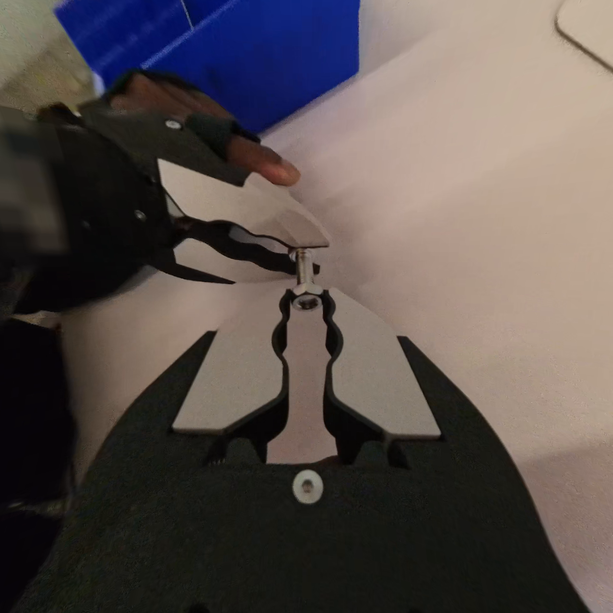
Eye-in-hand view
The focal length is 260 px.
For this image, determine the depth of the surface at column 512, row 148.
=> The camera is 20.0 cm from the surface at column 512, row 148.
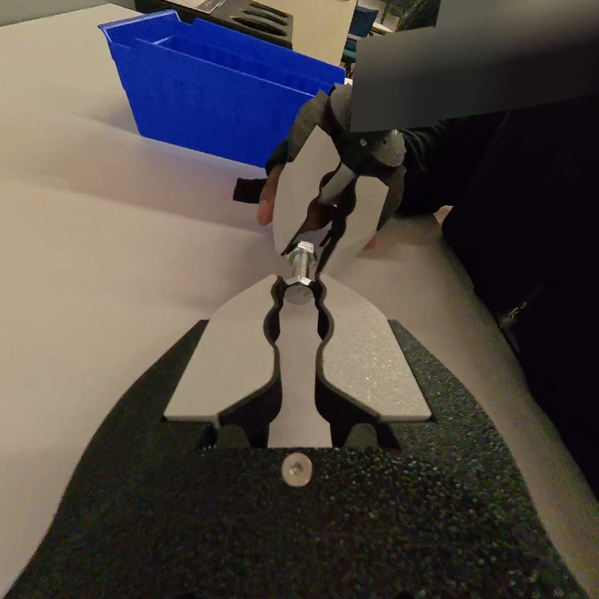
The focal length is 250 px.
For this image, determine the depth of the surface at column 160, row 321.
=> The camera is 19.0 cm from the surface at column 160, row 321.
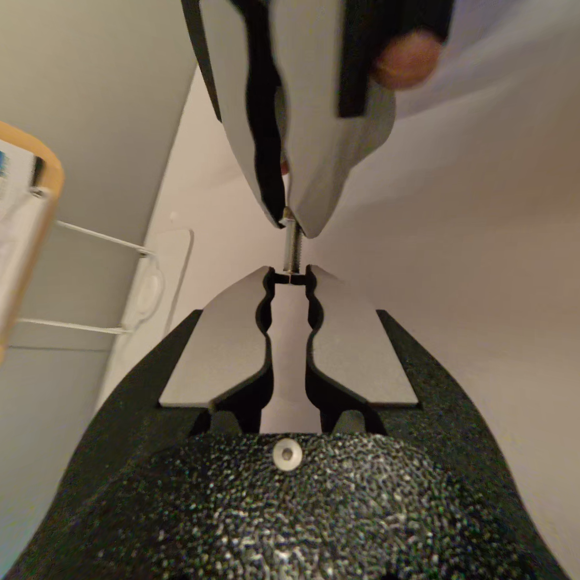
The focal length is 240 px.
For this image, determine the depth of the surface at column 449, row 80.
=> The camera is 17.4 cm from the surface at column 449, row 80.
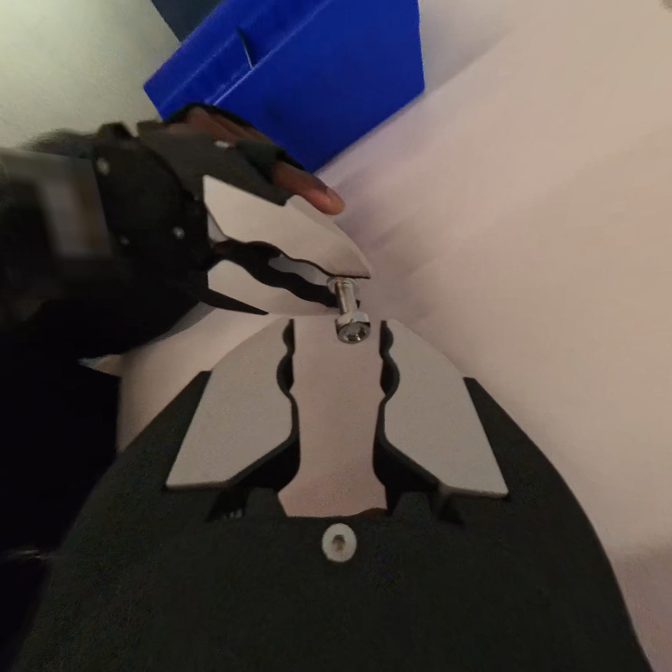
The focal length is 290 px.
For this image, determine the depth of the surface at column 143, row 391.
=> The camera is 30.4 cm from the surface at column 143, row 391.
